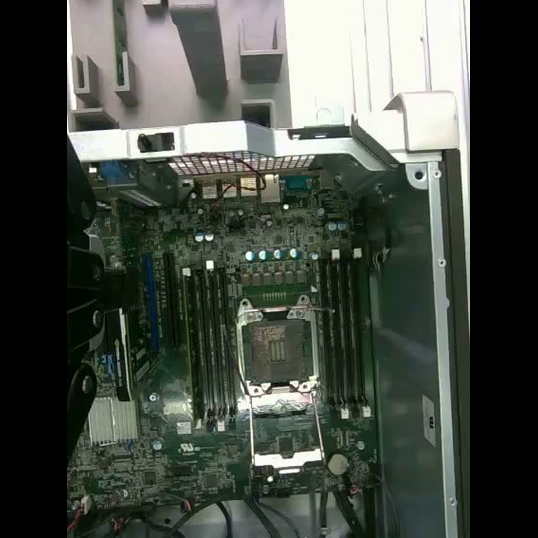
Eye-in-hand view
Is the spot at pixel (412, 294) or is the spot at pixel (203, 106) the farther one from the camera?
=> the spot at pixel (203, 106)
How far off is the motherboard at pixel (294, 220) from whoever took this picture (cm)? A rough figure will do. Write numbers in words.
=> thirty-six centimetres
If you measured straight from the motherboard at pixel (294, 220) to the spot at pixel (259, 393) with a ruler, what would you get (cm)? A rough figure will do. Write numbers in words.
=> seventeen centimetres
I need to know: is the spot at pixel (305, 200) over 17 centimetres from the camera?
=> yes
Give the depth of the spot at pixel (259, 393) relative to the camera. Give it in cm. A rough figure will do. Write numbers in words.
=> thirty-five centimetres
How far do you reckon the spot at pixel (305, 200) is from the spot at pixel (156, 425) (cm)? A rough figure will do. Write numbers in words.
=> twenty-six centimetres
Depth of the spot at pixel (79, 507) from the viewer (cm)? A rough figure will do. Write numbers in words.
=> thirty-five centimetres
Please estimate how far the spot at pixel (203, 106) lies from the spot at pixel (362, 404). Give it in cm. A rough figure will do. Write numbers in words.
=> thirty-two centimetres
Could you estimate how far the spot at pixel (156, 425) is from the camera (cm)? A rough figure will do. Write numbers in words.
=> thirty-six centimetres
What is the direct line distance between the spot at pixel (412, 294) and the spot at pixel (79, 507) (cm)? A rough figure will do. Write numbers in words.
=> thirty-six centimetres
